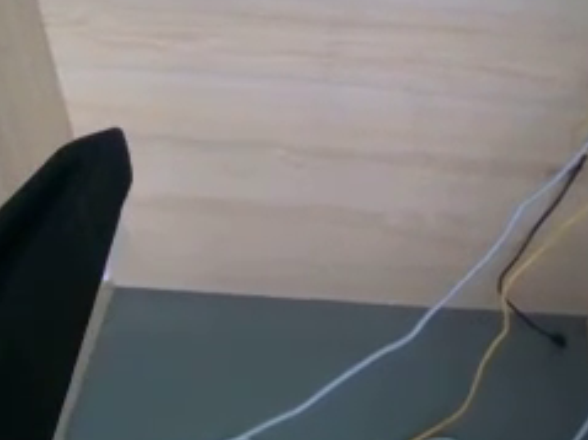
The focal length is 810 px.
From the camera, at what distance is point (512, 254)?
1128 mm

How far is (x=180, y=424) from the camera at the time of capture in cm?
114.2

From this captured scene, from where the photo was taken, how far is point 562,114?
94.3 centimetres

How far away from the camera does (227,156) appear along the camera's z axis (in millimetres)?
1054

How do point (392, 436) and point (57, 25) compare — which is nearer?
point (57, 25)

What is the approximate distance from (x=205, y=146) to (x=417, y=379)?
0.437 metres

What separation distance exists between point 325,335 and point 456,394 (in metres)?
0.204

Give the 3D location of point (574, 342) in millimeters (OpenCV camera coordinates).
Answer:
(412, 182, 1184)

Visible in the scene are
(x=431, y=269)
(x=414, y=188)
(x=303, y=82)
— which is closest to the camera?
(x=303, y=82)

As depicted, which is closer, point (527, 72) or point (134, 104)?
point (527, 72)

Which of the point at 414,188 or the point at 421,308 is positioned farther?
the point at 421,308

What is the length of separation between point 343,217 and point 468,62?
0.300m

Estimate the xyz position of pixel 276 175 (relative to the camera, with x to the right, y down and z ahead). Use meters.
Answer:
(-0.017, -0.055, 1.071)

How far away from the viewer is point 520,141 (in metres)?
0.980

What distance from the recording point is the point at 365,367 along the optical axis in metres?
1.176

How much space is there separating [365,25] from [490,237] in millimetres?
377

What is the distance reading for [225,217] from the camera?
3.740 feet

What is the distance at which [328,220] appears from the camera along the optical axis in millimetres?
1122

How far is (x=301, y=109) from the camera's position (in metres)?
0.984

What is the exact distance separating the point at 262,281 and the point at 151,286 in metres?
0.166

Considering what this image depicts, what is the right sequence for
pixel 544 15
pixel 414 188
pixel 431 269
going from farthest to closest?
pixel 431 269 > pixel 414 188 > pixel 544 15

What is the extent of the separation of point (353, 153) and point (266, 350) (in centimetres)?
33.7

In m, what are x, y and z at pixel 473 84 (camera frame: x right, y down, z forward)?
(0.207, -0.153, 0.928)
